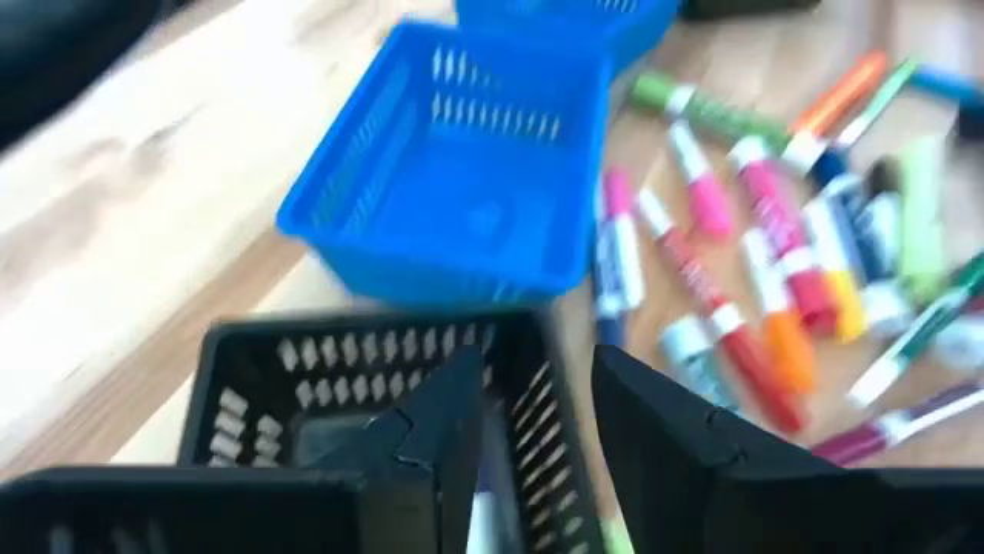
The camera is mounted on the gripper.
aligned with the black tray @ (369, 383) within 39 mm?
no
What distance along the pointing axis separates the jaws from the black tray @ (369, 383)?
Around 2.6 in forward.
